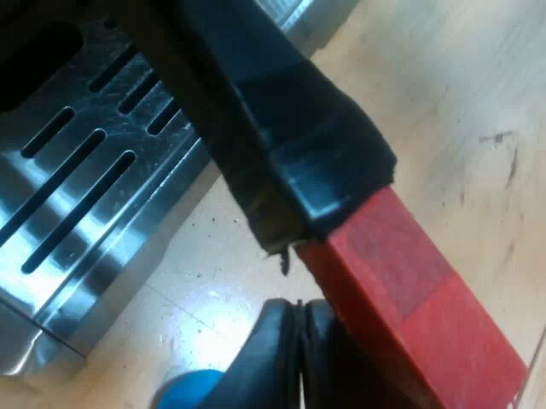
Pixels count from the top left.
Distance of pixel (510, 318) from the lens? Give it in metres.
0.349 m
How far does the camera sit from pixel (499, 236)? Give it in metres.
0.366 m
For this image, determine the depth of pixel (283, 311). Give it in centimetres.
10.6 cm
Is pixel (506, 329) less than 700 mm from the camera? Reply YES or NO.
YES
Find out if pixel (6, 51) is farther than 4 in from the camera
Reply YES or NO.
YES
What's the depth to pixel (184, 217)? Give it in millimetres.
290 mm
